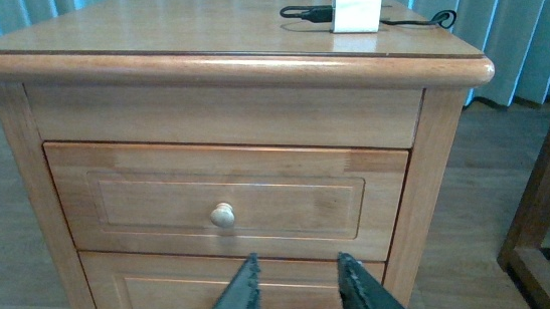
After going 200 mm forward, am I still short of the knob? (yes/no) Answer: yes
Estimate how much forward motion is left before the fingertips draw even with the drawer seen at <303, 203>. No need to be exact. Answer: 278 mm
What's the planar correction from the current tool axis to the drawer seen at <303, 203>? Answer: right 39 mm, down 171 mm
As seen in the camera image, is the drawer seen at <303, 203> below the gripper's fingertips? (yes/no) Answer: no
